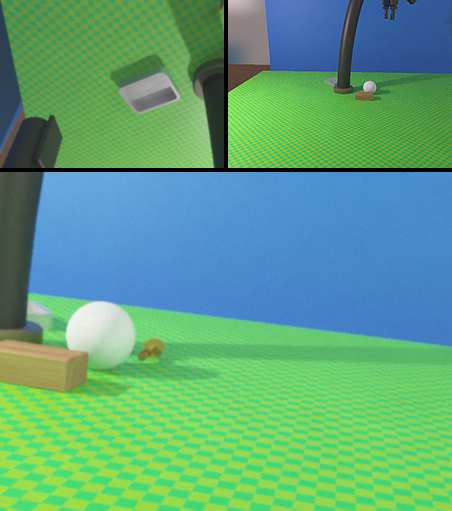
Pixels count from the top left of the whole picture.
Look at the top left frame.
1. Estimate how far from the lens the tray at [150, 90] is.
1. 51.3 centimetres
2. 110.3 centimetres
1
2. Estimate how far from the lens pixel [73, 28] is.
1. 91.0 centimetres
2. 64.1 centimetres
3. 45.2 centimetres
3
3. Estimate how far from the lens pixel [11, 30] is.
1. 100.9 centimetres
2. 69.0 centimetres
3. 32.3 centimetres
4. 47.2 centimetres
4
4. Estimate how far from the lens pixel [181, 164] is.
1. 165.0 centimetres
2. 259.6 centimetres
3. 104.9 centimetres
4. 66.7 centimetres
4
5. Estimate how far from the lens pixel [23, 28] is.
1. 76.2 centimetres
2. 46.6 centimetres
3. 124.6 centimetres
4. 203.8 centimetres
2
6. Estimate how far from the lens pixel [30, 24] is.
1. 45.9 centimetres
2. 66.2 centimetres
1
